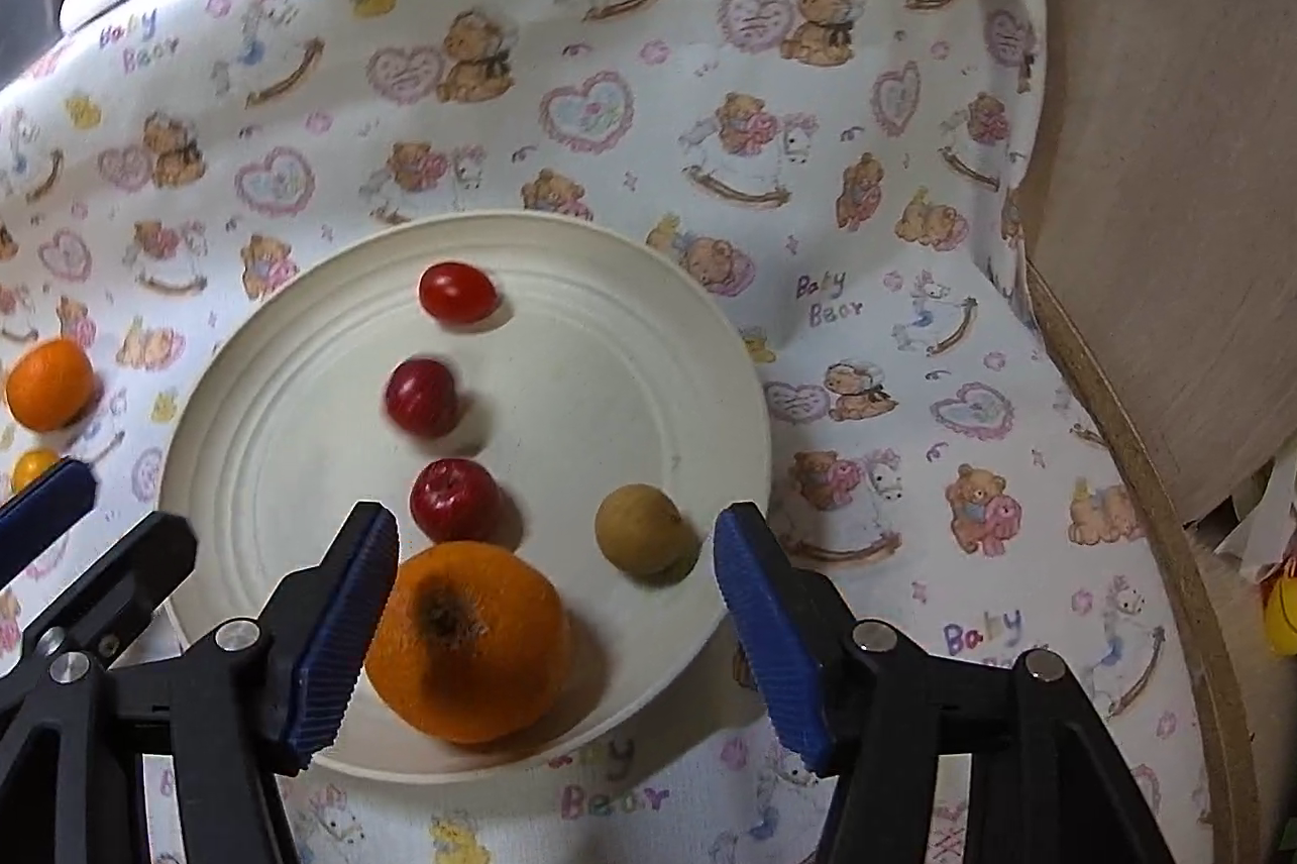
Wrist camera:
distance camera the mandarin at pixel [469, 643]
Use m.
0.120 m.

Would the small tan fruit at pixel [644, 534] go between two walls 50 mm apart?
Yes.

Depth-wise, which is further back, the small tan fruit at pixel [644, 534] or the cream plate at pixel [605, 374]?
The cream plate.

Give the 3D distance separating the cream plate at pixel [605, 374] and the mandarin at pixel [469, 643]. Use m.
0.106 m.

